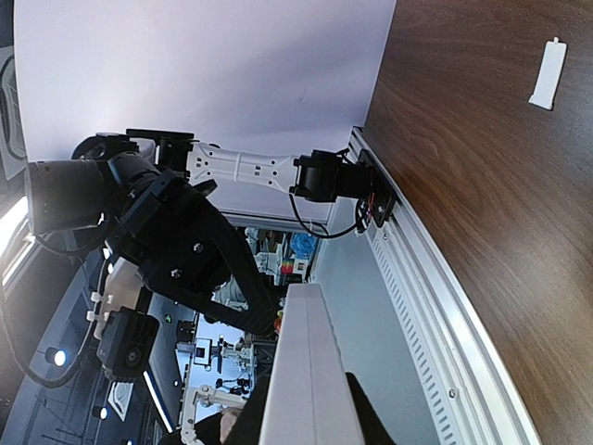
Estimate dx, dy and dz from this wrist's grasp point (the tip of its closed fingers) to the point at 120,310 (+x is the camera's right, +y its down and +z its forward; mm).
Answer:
(-124, 6, 91)

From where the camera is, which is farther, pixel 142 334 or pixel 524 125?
pixel 524 125

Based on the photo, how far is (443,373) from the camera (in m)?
0.296

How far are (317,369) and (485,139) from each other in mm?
304

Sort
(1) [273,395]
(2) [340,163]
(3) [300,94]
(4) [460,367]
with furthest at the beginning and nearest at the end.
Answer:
(3) [300,94]
(2) [340,163]
(4) [460,367]
(1) [273,395]

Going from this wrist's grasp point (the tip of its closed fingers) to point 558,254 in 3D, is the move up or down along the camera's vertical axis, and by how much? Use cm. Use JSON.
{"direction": "up", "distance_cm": 2.8}

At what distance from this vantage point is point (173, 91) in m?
0.635

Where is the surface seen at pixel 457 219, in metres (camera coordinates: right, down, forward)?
(0.175, -0.001, 0.323)

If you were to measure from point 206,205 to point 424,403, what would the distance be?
0.335 m

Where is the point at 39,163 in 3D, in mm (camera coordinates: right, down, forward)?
(-192, -42, 173)

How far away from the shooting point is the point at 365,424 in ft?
0.205

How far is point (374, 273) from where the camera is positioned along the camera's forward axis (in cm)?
52.5

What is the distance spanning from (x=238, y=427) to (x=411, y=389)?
0.367m

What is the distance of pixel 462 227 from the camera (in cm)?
31.2

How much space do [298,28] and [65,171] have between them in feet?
1.838

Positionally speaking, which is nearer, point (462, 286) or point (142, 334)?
point (142, 334)

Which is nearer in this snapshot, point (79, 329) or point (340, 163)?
point (340, 163)

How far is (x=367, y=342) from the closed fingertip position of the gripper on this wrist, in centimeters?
46.3

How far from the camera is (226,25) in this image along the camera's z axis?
56.2 cm

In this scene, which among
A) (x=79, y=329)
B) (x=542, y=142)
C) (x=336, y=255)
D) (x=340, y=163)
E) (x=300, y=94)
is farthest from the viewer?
(x=79, y=329)

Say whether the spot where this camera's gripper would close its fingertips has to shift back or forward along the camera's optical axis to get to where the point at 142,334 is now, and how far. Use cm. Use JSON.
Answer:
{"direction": "forward", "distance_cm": 9.9}

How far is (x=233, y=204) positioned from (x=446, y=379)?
2.168 ft

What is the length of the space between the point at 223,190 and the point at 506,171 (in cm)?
66.8

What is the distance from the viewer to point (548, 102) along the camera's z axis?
19.4 cm

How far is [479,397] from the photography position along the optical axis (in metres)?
0.234

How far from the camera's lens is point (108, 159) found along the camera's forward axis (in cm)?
24.0

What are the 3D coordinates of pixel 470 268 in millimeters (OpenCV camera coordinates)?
(175, 49, 290)
